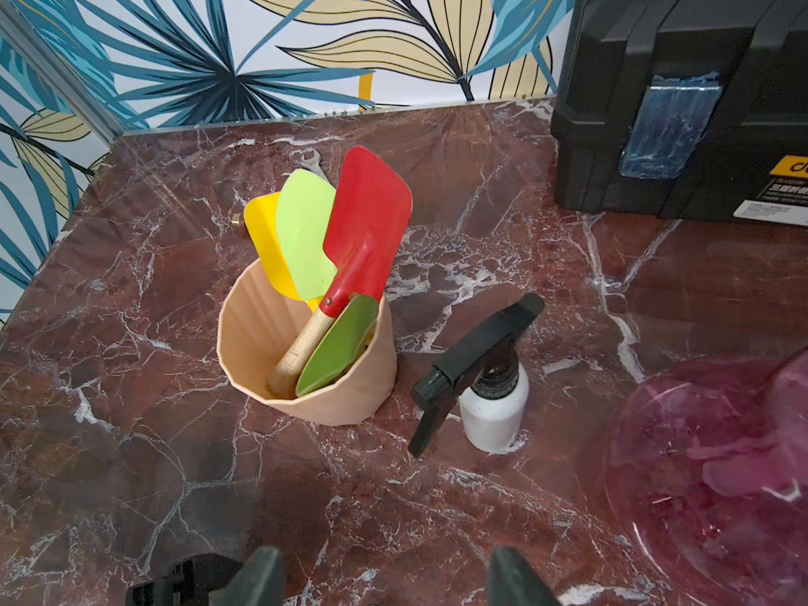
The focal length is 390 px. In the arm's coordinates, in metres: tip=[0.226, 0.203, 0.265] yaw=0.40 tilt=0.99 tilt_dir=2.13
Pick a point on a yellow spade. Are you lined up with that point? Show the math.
Yellow spade: pixel (263, 207)
Where the gripper would land if lowered vertically: (461, 574)
Error right in the image: about -0.124 m
Error up in the image: about 0.239 m
Image right, in the arm's axes = (cos(yaw), sin(yaw)) = (cos(0.40), sin(0.40)) = (0.921, 0.389)
Image up, in the arm's axes = (-sin(yaw), cos(yaw)) = (-0.389, 0.921)
Move = error right * image right + error up * image up = -0.124 * (0.921, 0.389) + 0.239 * (-0.389, 0.921) = (-0.207, 0.172) m
Target = tip + move = (0.226, 0.203) + (-0.207, 0.172) = (0.019, 0.375) m
Distance to move = sqrt((-0.207)^2 + 0.172^2) = 0.269 m
Lined up (within 0.02 m)? 0.269 >= 0.02, so no
